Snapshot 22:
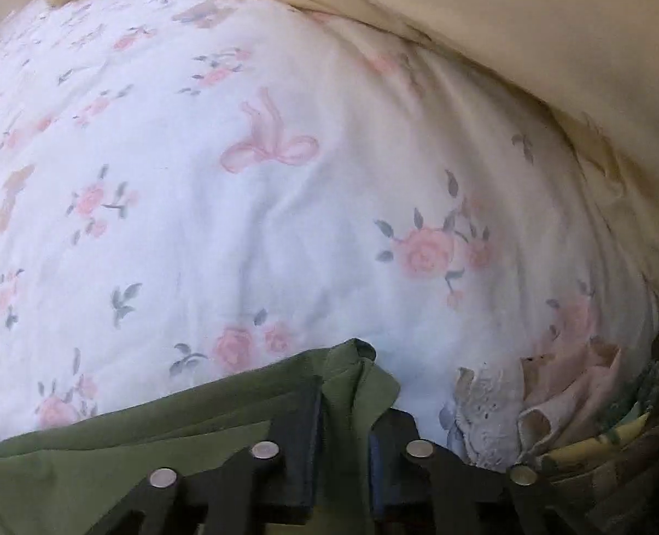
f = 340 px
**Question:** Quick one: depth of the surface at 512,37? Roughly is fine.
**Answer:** 94 millimeters.

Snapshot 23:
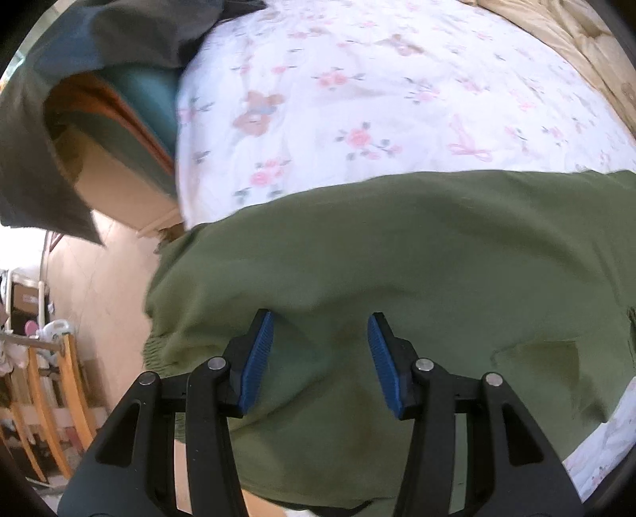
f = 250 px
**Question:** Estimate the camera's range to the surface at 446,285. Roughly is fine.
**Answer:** 131 millimeters.

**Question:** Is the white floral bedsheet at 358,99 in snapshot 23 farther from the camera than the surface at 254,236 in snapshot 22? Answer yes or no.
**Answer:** Yes.

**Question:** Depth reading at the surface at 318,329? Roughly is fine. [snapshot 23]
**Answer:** 122 millimeters.

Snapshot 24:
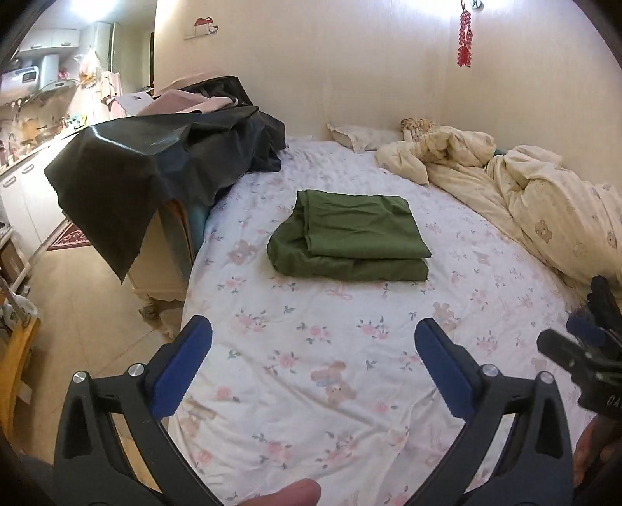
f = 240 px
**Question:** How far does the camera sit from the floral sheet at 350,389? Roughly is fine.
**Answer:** 277 millimeters.

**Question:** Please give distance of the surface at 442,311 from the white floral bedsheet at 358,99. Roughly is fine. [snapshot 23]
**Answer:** 209 millimeters.

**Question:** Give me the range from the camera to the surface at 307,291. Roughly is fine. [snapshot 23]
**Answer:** 123 millimeters.

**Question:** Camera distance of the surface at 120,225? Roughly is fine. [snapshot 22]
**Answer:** 146 millimeters.

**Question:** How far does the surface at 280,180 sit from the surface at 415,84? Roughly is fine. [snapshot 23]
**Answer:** 190 millimeters.

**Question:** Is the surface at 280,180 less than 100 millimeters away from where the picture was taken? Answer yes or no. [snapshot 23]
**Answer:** No.

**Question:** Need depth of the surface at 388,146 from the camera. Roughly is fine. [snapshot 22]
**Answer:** 147 millimeters.

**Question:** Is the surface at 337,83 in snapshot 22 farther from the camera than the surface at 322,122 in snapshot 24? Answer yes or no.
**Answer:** No.

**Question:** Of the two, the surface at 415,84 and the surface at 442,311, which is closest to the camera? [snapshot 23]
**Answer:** The surface at 442,311.

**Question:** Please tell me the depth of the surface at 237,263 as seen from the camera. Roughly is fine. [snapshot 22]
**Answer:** 134 millimeters.

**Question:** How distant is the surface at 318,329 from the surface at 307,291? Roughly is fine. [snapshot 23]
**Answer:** 21 millimeters.

